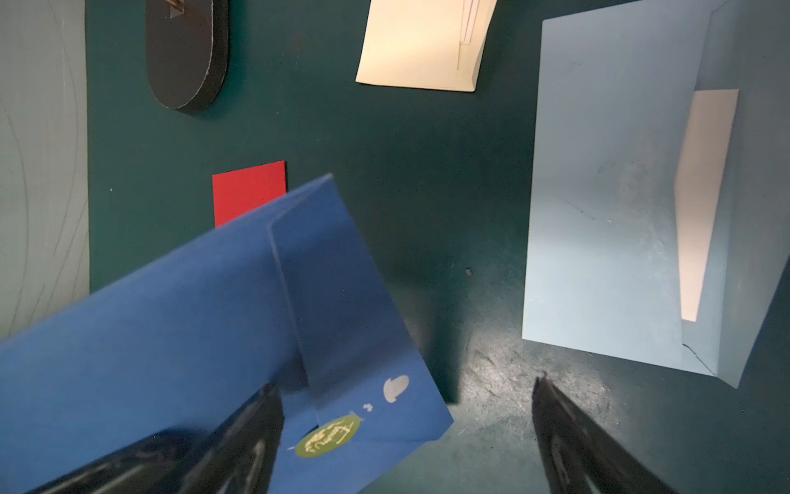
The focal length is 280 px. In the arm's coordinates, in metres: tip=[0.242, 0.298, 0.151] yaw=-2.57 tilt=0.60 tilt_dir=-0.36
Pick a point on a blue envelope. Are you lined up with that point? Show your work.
Blue envelope: at (171, 321)
Going straight down, the gripper lands at: (467, 312)
Offset right in the picture ≈ -0.051 m
Offset up in the picture ≈ 0.030 m (measured in the arm's xy plane; from this camera angle, the point appears below the landing spot)
Picture right, in the arm's axes = (cos(yaw), sin(yaw)) = (cos(-2.57), sin(-2.57)) = (-0.841, -0.541)
Picture up, in the arm's axes = (-sin(yaw), cos(yaw)) = (0.541, -0.841)
Move = offset right × picture right + offset up × picture up = -0.051 × (-0.841, -0.541) + 0.030 × (0.541, -0.841) = (0.059, 0.002) m
New position = tip + move = (0.242, 0.298) + (0.059, 0.002) = (0.301, 0.300) m
Length of the move = √(0.059² + 0.002²) = 0.059 m
Lined up (within 0.02 m)? 0.059 ≥ 0.02, so no
